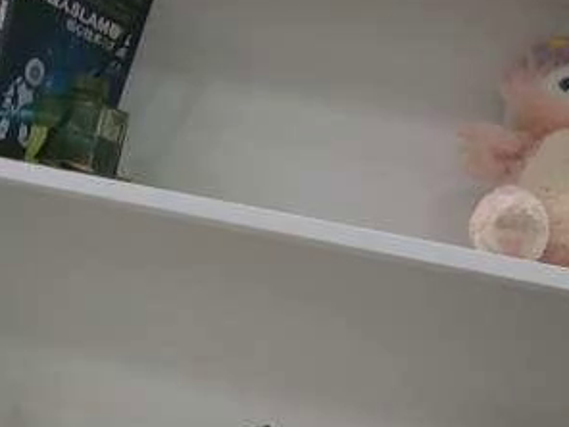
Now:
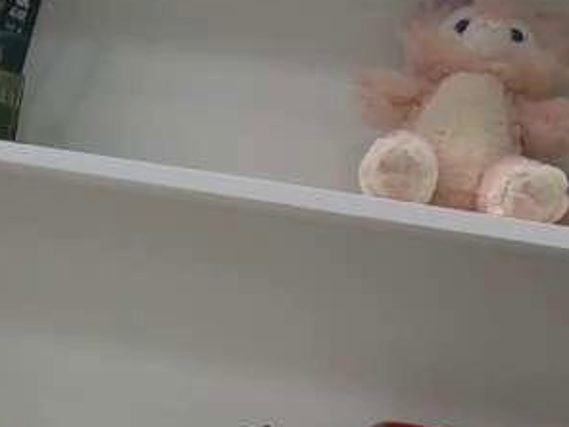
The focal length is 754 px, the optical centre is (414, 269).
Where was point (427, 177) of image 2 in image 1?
[541, 235]
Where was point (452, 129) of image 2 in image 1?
[559, 186]
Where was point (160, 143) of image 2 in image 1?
[252, 182]
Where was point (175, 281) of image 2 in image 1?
[262, 320]
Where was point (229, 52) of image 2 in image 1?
[325, 97]
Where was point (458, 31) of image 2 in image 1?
[563, 89]
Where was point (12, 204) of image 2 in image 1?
[102, 237]
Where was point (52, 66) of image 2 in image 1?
[148, 103]
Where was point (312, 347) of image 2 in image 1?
[396, 390]
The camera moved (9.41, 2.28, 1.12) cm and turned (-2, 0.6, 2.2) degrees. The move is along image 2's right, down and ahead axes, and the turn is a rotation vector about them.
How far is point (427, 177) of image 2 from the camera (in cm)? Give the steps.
Same point in image 1: (541, 235)
Lens distortion: small
Without the rotation = (541, 235) rotated by (2, -0.6, -2.2) degrees = (531, 204)
Shift in x = 531 - 427 = 104 px
Pixels from centre = 531 - 414 = 117 px
Depth = (focal length * move right - pixels from centre * move ahead) / shift = (754 * 9.41 - 117 * 1.12) / 104 = (7095.14 - 131.04) / 104 = 6964.1 / 104 = 67.0 cm
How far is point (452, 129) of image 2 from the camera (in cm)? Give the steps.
Same point in image 1: (559, 186)
Lens distortion: small
Without the rotation = (559, 186) rotated by (2, -0.6, -2.2) degrees = (548, 154)
Shift in x = 548 - 452 = 96 px
Pixels from centre = 548 - 414 = 134 px
Depth = (focal length * move right - pixels from centre * move ahead) / shift = (754 * 9.41 - 134 * 1.12) / 96 = (7095.14 - 150.08) / 96 = 6945.06 / 96 = 72.3 cm
